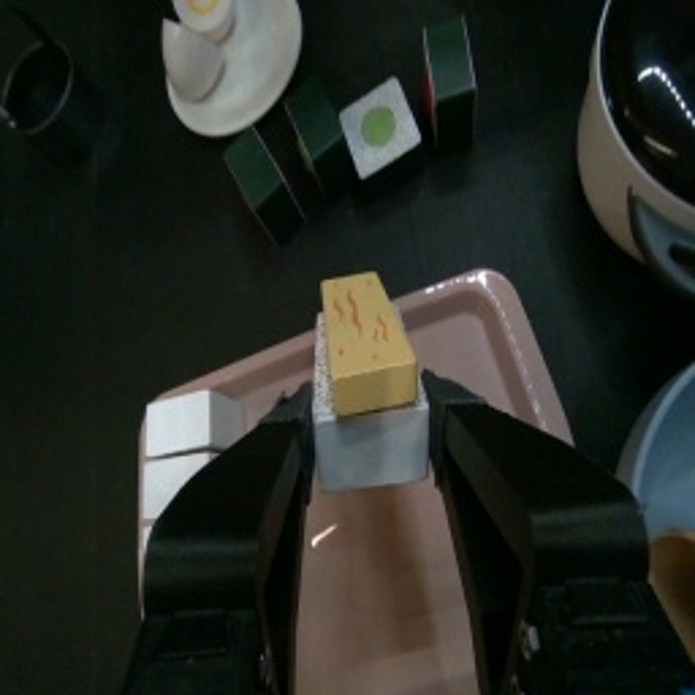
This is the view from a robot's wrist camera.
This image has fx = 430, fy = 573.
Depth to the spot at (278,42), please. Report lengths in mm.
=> 266 mm
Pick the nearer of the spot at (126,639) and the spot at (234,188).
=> the spot at (126,639)
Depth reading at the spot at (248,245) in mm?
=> 249 mm
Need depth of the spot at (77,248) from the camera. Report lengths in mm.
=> 276 mm
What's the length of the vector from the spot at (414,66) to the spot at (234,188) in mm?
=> 121 mm
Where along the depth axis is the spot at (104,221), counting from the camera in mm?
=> 276 mm
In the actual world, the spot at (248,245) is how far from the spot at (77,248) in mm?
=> 122 mm
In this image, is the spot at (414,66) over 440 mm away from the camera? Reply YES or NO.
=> NO
